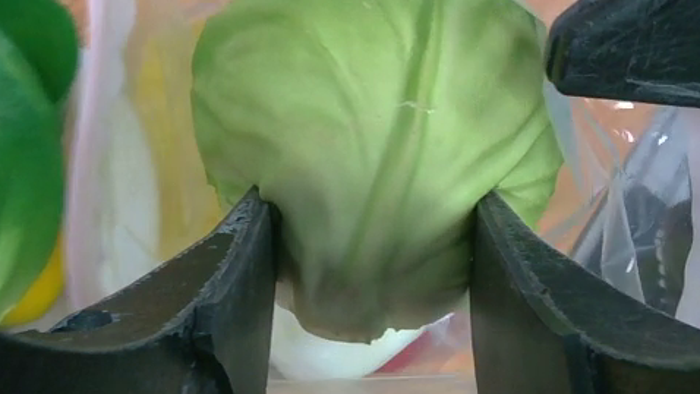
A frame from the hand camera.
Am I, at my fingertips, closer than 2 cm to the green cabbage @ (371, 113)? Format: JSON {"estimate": false}
